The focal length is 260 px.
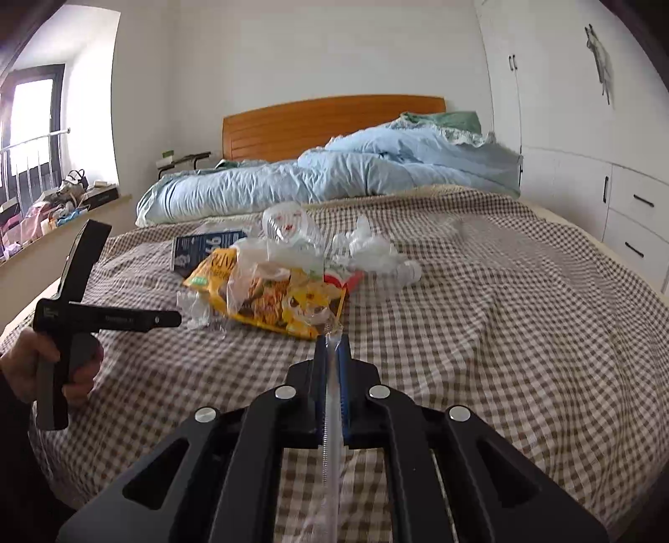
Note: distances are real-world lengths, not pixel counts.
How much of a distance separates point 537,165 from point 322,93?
62.80 inches

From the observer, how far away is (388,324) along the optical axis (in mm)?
273

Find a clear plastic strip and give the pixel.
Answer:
(332, 401)

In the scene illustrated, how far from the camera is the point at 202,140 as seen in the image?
178.7cm

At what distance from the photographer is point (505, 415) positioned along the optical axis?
0.482ft

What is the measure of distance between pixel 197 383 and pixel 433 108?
6.858ft

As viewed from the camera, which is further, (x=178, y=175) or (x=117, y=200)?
(x=117, y=200)

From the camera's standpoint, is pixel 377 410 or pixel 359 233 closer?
pixel 377 410

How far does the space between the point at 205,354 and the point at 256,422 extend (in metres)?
0.21

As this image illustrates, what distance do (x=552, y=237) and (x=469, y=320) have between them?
1.277 feet

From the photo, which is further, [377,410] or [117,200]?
[117,200]

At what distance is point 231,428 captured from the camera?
6.2cm

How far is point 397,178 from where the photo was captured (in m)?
0.64

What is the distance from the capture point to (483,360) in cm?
20.5

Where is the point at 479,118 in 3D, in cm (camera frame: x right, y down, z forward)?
(116.8, -126.3, 152.4)

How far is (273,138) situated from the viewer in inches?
68.33

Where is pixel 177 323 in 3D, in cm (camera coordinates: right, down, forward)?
(-16.4, 4.9, 23.3)

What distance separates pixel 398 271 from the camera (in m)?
0.34
